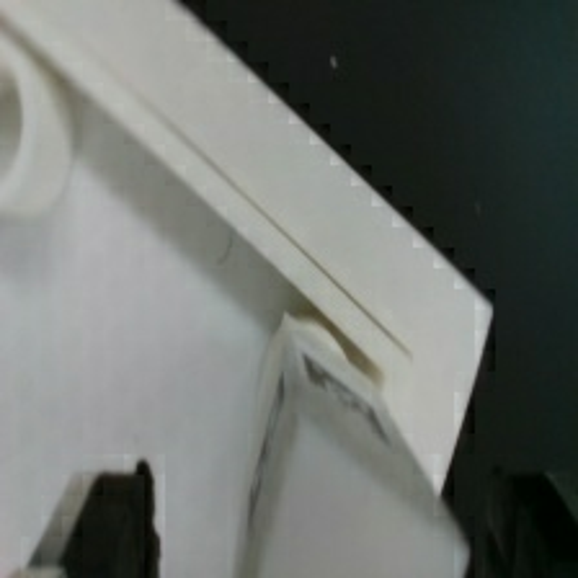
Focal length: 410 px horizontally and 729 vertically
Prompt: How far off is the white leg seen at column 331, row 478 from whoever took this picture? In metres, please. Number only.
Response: 0.067

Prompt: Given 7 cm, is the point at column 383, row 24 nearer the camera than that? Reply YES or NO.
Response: NO

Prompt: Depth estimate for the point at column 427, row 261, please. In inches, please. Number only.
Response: 5.2

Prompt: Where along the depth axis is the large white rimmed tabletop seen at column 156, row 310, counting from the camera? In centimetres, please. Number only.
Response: 15.4

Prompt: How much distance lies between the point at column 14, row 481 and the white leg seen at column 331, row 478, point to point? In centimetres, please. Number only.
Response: 14.3

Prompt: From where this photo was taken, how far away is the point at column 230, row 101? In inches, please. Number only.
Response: 5.0

